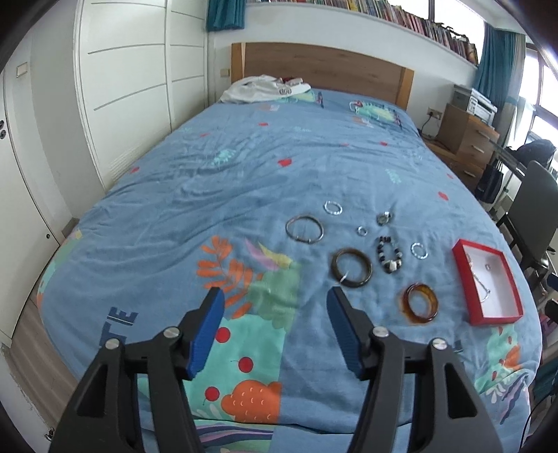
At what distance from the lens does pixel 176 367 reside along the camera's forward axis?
0.060m

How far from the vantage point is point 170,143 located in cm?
71.6

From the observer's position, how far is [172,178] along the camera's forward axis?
523mm

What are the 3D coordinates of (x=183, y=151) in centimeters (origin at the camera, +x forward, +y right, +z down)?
(63.7, -31.4, -28.0)

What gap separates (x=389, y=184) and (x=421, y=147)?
71.5 cm

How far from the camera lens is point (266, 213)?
0.421 meters

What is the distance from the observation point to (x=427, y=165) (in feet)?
2.420

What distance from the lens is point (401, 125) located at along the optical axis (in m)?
1.132

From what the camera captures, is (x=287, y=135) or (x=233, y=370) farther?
(x=287, y=135)

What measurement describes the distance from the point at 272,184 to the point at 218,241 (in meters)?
0.197

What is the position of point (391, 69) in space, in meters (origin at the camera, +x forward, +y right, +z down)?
(1.190, 0.964, -1.382)

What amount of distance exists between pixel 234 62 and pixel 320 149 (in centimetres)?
147.6

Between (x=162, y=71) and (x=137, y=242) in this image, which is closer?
(x=137, y=242)

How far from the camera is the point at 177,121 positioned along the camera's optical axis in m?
1.297

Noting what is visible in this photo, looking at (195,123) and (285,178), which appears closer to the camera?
(285,178)

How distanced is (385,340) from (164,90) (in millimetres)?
1572

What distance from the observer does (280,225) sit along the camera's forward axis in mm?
403

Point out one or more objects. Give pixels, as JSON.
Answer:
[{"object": "dark bangle", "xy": [351, 267]}]
